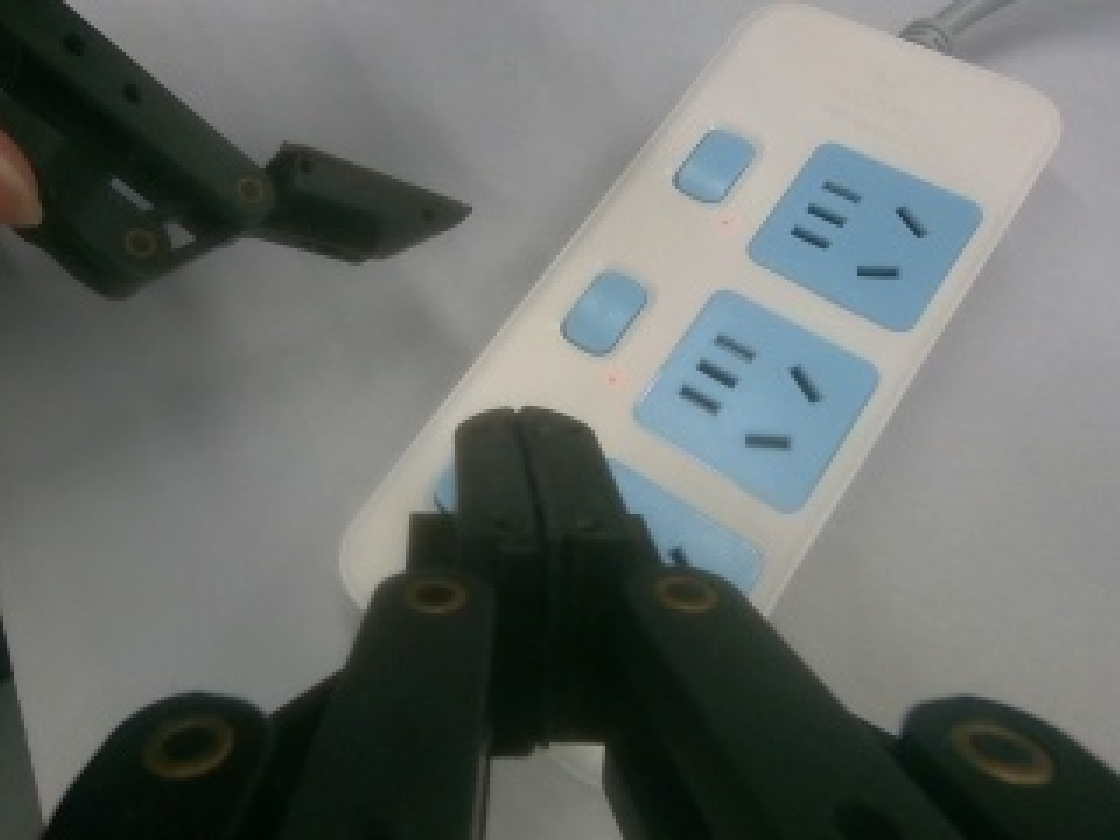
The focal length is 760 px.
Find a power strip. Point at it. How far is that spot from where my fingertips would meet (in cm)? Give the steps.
Where the fingertips would meet: at (510, 464), depth ≈ 11.2 cm
Power strip: at (726, 323), depth ≈ 14.7 cm
Forward = object depth - fingertip depth = 14.7 - 11.2 = 3.5 cm
Right of the fingertips ≈ 4.4 cm
Down from the fingertips ≈ -2.5 cm
Distance = √(forward² + right² + down²) = √(3.5² + 4.4² + (-2.5)²) = 6.2 cm
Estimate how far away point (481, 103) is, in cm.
21.2
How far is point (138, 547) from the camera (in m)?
0.18
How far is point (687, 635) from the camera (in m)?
0.07
